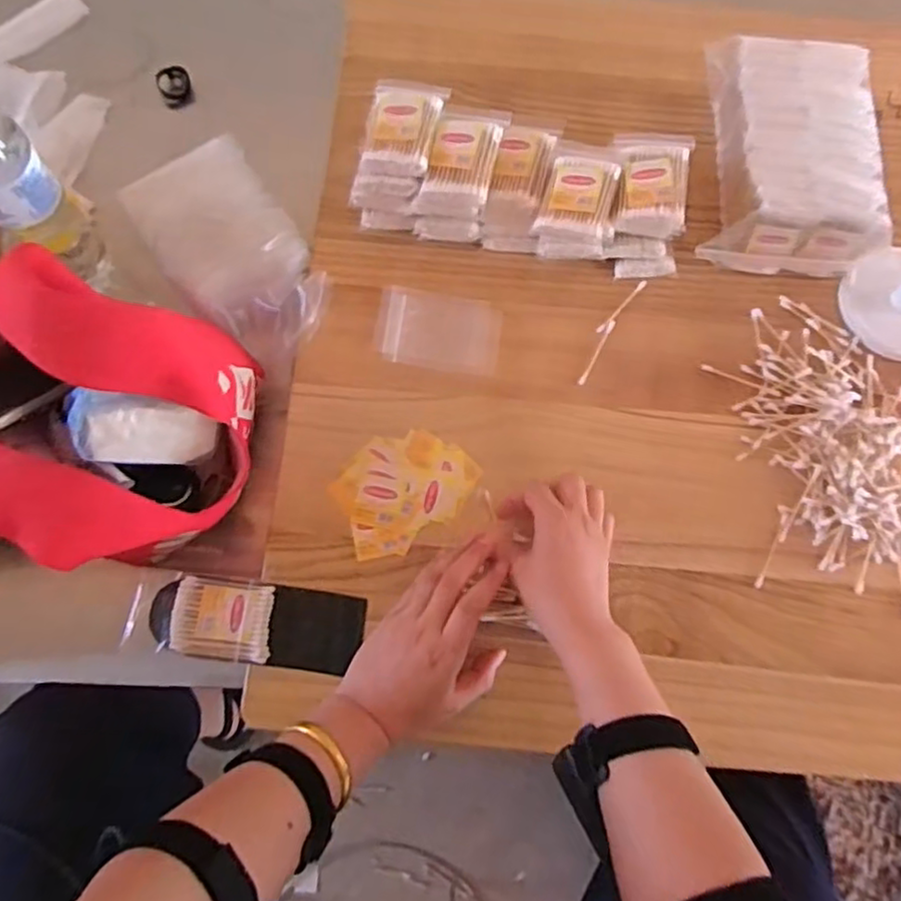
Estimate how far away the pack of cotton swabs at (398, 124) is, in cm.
58.4
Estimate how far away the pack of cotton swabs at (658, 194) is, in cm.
59.0
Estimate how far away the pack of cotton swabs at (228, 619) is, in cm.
54.8
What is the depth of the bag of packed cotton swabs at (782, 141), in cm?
65.4
